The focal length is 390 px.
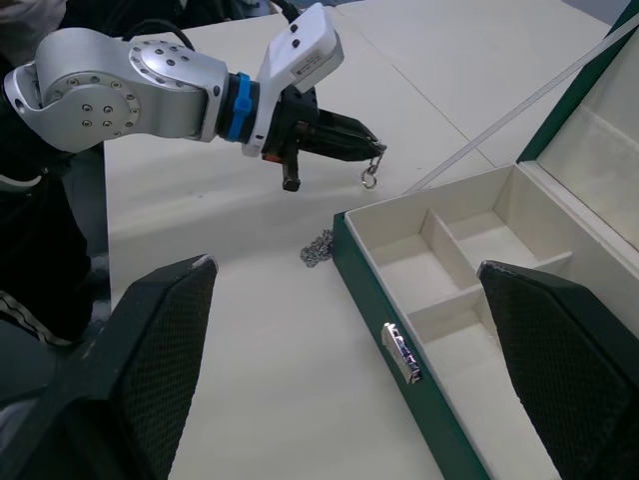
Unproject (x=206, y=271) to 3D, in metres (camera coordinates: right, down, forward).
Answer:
(-0.026, 0.007, 0.090)

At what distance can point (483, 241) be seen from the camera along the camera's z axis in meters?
0.34

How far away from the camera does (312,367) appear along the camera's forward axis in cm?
27.7

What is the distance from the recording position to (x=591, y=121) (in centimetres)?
28.6

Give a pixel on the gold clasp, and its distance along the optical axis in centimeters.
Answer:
[400,350], 22.8 centimeters

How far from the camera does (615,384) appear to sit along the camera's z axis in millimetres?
60

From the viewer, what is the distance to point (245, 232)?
1.167 ft

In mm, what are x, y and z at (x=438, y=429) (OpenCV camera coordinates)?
(70, 109, 221)

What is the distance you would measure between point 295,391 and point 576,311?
0.23 meters

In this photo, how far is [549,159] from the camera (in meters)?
0.32

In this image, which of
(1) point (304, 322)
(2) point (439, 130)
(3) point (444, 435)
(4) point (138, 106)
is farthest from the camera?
(2) point (439, 130)

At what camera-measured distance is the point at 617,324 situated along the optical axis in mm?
67

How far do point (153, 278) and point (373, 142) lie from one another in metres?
0.29

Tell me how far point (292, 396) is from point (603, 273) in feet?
0.76

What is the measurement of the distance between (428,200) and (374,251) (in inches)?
2.39

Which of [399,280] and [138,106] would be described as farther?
[399,280]

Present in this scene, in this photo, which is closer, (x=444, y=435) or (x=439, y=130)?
(x=444, y=435)

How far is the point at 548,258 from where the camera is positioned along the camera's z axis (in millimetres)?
310
